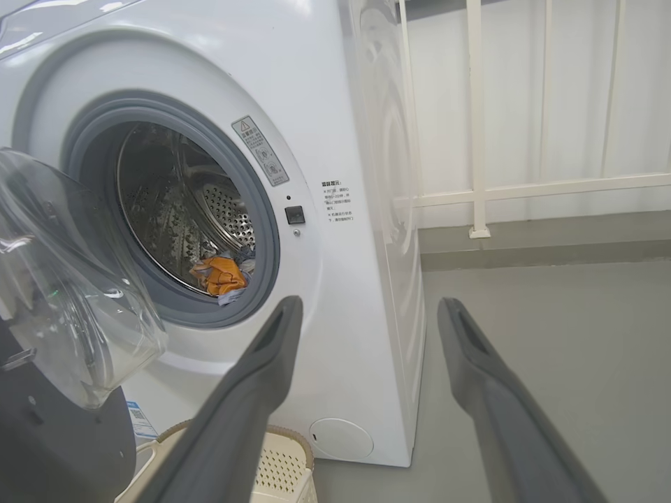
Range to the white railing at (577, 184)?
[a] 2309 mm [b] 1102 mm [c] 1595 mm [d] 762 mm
b

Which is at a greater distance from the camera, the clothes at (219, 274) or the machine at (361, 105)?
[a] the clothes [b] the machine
a

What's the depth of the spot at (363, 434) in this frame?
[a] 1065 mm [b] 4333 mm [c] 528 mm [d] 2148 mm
c

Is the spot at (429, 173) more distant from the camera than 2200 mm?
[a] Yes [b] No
b

